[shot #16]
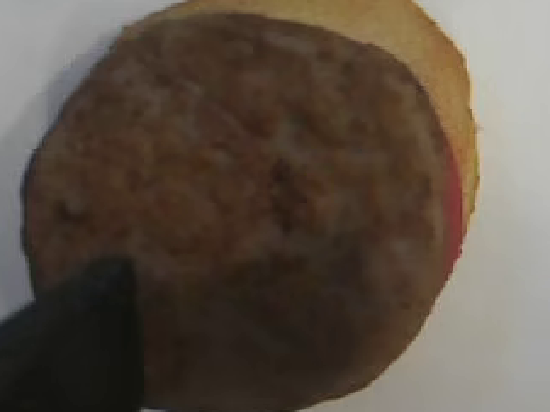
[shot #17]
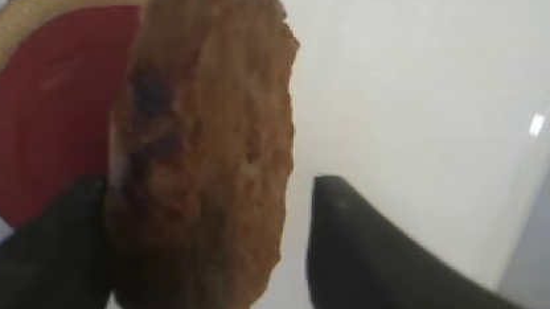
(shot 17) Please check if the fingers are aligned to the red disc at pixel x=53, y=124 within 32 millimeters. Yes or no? No.
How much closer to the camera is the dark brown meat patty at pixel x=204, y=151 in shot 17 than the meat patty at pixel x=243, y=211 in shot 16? 64 millimeters.
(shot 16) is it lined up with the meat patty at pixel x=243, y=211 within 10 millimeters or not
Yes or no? No.
